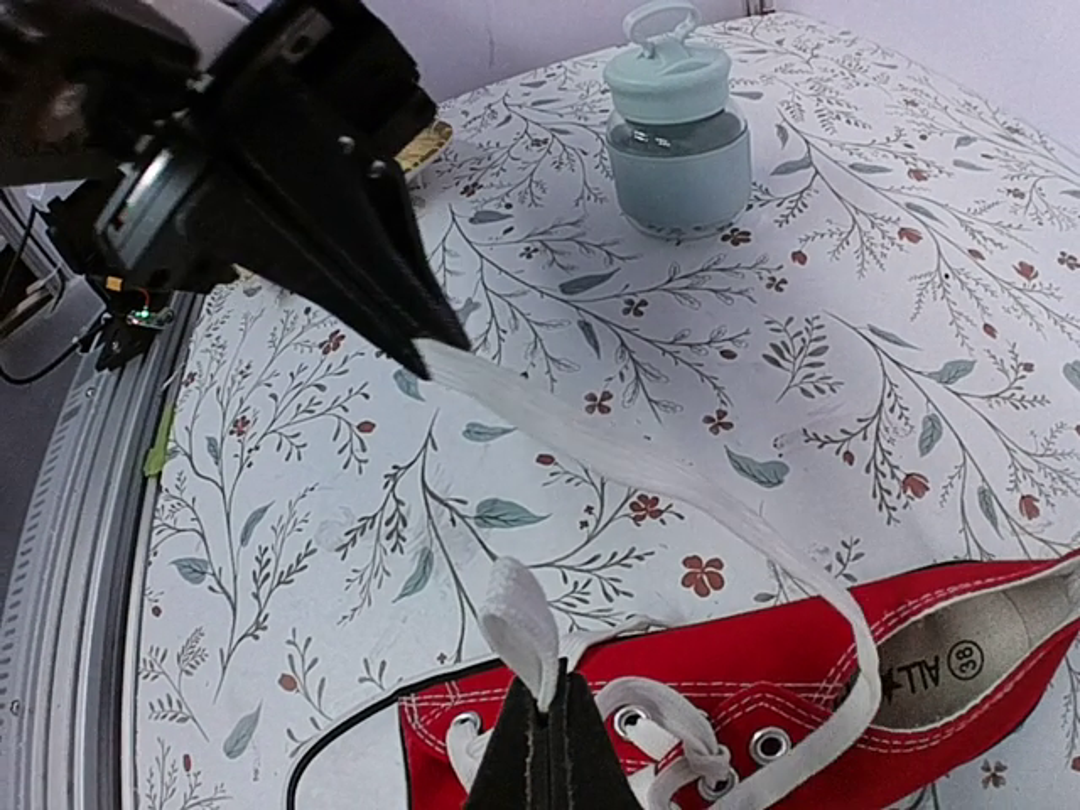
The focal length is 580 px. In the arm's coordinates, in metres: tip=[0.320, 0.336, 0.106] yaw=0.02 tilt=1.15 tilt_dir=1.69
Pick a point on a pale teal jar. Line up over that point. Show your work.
Pale teal jar: at (677, 127)
Where the gripper would land: (619, 743)
Offset right in the picture ≈ 0.067 m
Offset up in the picture ≈ 0.250 m
Picture right, in the arm's axes = (cos(yaw), sin(yaw)) = (cos(0.02), sin(0.02)) = (1.000, 0.020)
Picture up, in the arm's axes = (-sin(yaw), cos(yaw)) = (-0.020, 1.000)
Move = offset right × picture right + offset up × picture up = 0.067 × (1.000, 0.020) + 0.250 × (-0.020, 1.000) = (0.062, 0.251) m
New position = tip + move = (0.320, 0.336) + (0.062, 0.251) = (0.382, 0.587) m
Distance to move = √(0.062² + 0.251²) = 0.259 m
Already lined up (within 0.02 m)? 0.259 ≥ 0.02, so no
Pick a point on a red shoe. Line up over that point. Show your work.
Red shoe: at (972, 637)
Where the gripper would land: (619, 743)
Offset right in the picture ≈ 0.119 m
Offset up in the picture ≈ 0.008 m
Picture right, in the arm's axes = (cos(yaw), sin(yaw)) = (cos(0.02), sin(0.02)) = (1.000, 0.020)
Picture up, in the arm's axes = (-sin(yaw), cos(yaw)) = (-0.020, 1.000)
Move = offset right × picture right + offset up × picture up = 0.119 × (1.000, 0.020) + 0.008 × (-0.020, 1.000) = (0.119, 0.010) m
New position = tip + move = (0.320, 0.336) + (0.119, 0.010) = (0.439, 0.346) m
Distance to move = √(0.119² + 0.010²) = 0.119 m
Already lined up (within 0.02 m)? 0.119 ≥ 0.02, so no
